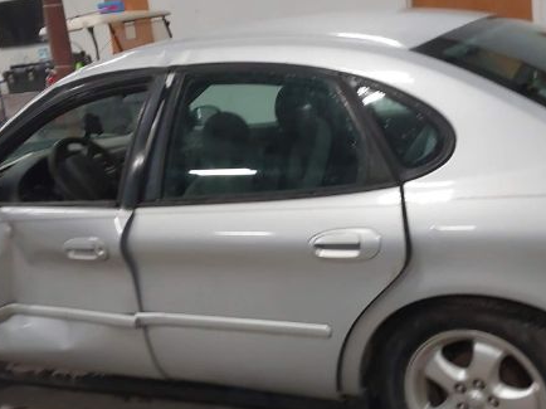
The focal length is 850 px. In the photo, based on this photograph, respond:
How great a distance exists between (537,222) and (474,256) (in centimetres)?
20

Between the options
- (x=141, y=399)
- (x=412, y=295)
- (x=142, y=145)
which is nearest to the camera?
(x=412, y=295)

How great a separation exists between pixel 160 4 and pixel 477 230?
12.1 m

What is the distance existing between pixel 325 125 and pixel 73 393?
78.3 inches

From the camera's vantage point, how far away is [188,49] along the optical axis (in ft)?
10.1

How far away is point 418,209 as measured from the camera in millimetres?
2472

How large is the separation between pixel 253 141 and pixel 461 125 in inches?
29.0

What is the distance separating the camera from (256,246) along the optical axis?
8.96 ft

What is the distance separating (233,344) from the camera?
290 centimetres

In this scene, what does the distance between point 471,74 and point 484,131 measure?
0.76 feet

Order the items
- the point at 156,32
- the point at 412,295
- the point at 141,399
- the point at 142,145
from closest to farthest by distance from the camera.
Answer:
the point at 412,295
the point at 142,145
the point at 141,399
the point at 156,32

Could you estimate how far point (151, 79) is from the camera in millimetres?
3076

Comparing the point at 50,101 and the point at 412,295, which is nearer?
the point at 412,295

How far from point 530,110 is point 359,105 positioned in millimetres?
516

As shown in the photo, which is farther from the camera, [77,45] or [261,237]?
[77,45]

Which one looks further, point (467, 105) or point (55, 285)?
point (55, 285)

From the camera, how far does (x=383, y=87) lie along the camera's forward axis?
2.63 m

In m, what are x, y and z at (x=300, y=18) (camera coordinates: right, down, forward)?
(0.11, -0.74, 3.39)

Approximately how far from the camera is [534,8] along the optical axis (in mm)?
6366

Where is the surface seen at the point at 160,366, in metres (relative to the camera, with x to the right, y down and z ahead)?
(-0.42, 0.60, 3.12)

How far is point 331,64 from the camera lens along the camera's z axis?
2.73m

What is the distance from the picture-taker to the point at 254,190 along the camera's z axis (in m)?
2.81

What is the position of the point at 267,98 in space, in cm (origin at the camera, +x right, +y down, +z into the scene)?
(-2, -36, 289)
